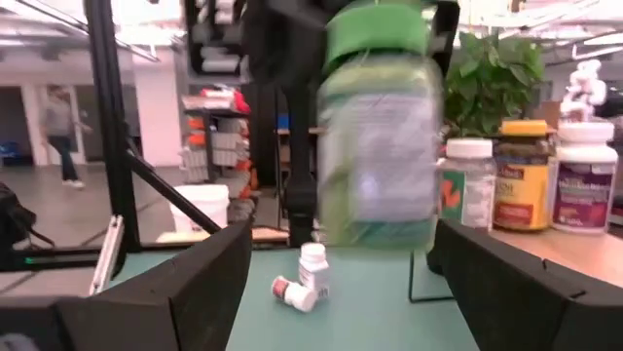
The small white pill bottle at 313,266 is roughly 4.7 centimeters across.
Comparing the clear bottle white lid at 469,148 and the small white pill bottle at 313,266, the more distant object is the small white pill bottle.
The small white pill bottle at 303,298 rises 3.0 centimeters from the table.
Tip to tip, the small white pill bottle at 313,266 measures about 7.2 centimeters.
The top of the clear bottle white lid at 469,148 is 25.9 centimeters above the table.
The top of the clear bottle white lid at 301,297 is 2.9 centimeters above the table.
